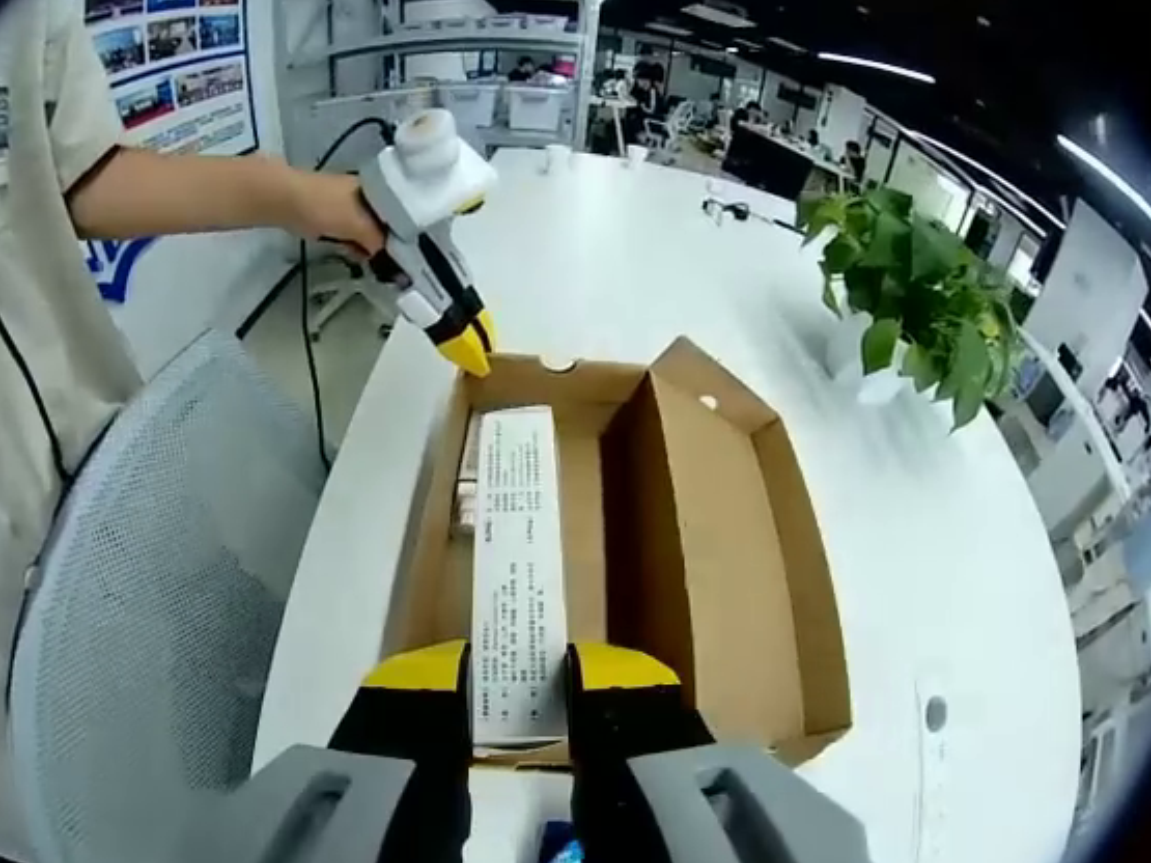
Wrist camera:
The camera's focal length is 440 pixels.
the depth at the white carton located at (519, 567)?
A. 124mm B. 59mm C. 261mm
=> A
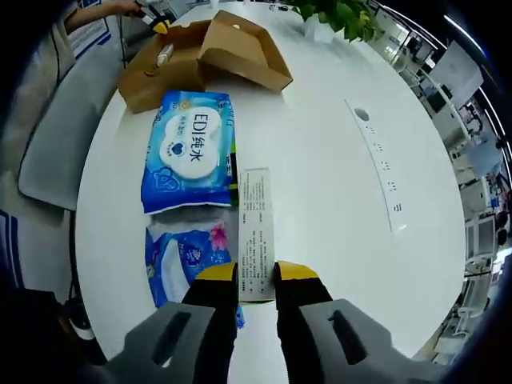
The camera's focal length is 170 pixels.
the depth at the long carton located at (256, 232)?
A. 62mm B. 243mm C. 123mm
=> C
